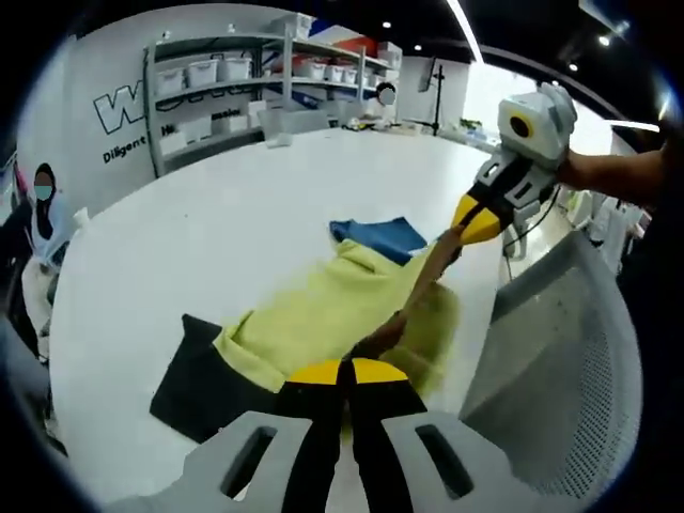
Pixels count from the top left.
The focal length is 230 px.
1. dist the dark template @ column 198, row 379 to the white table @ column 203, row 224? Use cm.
33.3cm
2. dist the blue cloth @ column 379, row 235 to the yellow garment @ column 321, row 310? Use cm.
17.9cm
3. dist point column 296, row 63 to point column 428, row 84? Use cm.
193.1cm
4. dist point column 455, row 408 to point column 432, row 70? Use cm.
212.2cm
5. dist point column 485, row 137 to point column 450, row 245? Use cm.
374.7cm
